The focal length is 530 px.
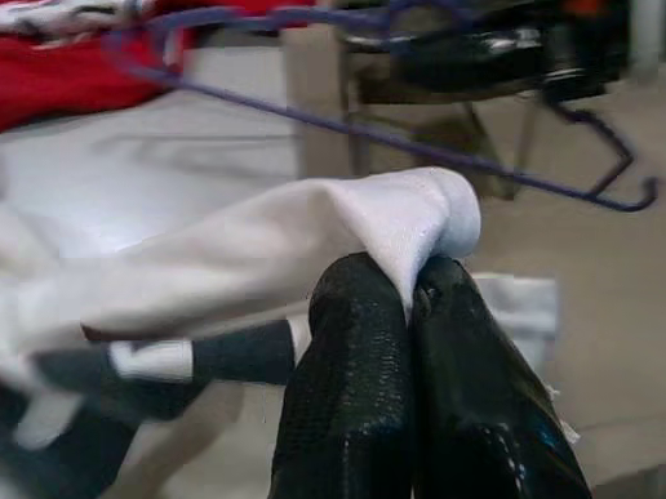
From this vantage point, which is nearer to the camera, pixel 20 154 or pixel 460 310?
pixel 460 310

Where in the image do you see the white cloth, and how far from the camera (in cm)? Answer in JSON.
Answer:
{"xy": [324, 231], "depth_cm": 10.3}

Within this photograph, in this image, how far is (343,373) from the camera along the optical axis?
6.1cm

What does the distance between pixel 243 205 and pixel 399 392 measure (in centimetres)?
7.3

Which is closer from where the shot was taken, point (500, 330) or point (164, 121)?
point (500, 330)

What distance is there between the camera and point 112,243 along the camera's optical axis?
10.70 inches

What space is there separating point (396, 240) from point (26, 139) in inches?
13.25

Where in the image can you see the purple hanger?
(374,133)

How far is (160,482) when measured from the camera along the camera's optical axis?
0.535 ft

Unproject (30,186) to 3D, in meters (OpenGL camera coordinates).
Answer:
(-0.174, 0.036, -0.306)

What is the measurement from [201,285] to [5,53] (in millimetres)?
383

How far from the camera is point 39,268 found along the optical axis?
0.854ft

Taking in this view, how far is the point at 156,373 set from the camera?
4.55 inches

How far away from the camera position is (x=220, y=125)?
1.097 feet

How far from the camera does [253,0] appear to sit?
40.5 centimetres

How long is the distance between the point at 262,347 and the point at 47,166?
27.3 cm

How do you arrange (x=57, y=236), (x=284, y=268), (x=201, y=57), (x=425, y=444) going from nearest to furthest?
1. (x=425, y=444)
2. (x=284, y=268)
3. (x=57, y=236)
4. (x=201, y=57)

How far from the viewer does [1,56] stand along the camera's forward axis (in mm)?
404

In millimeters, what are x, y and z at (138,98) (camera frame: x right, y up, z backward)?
(-133, 103, -361)
